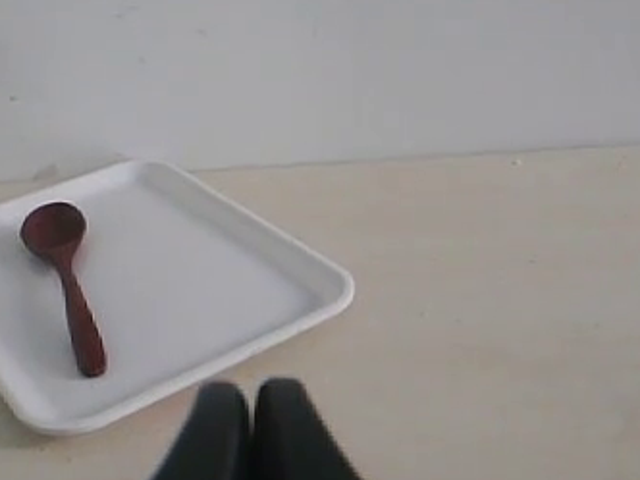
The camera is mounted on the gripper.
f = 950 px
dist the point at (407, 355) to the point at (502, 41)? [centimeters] ~26.7 cm
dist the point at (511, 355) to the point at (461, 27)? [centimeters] ~25.9 cm
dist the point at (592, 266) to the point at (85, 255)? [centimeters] ~30.4 cm
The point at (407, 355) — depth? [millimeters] Roughly 488 mm.
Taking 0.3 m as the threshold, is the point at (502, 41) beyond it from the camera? Yes.
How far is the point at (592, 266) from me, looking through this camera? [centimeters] I'd say 55.3 cm.
